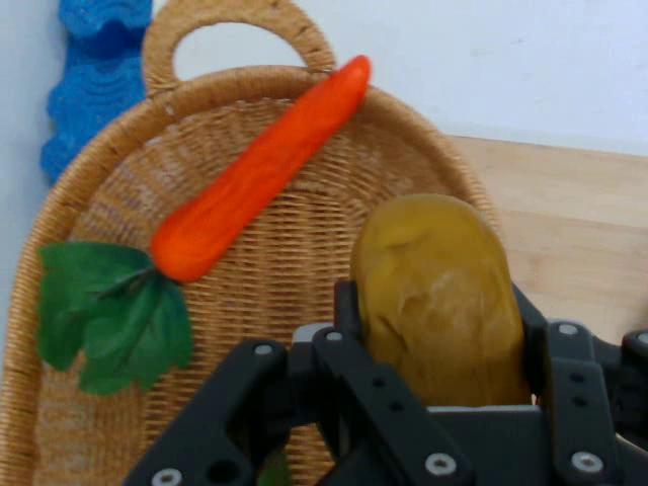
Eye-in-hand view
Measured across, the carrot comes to 3.0 cm.
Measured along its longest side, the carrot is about 16.9 cm.
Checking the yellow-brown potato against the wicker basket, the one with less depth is the yellow-brown potato.
